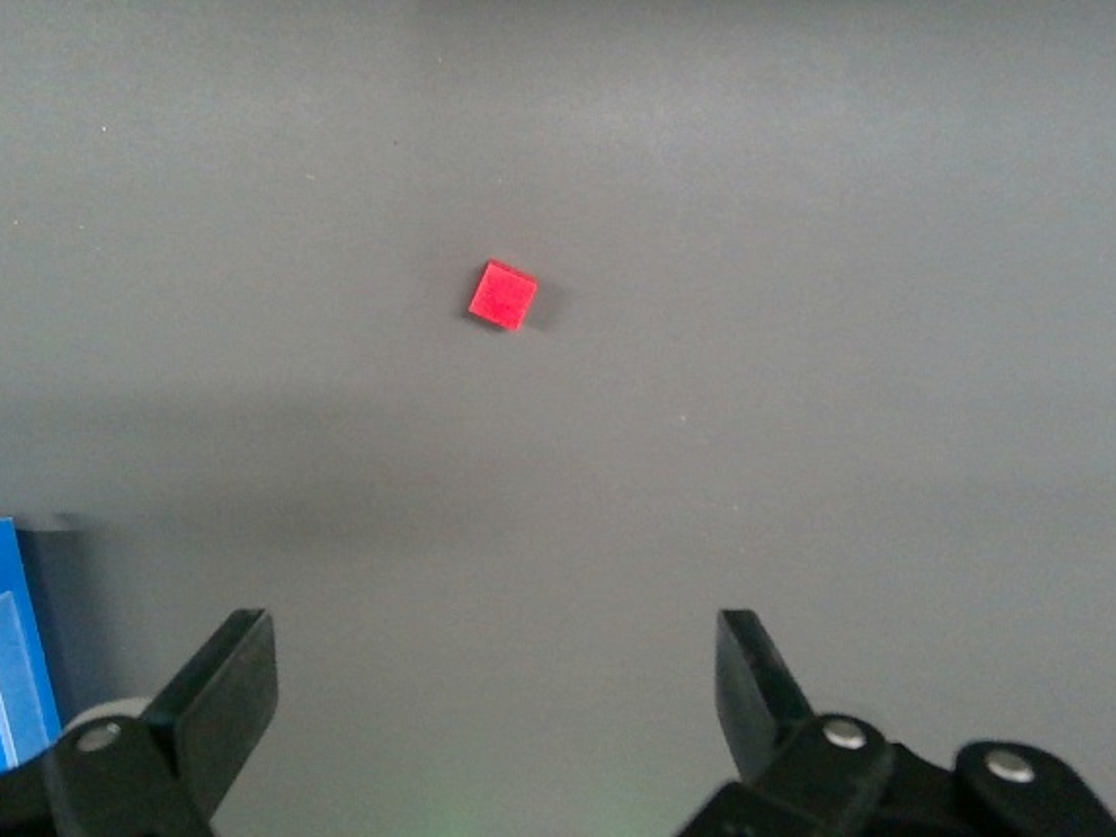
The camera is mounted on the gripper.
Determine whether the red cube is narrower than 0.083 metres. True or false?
true

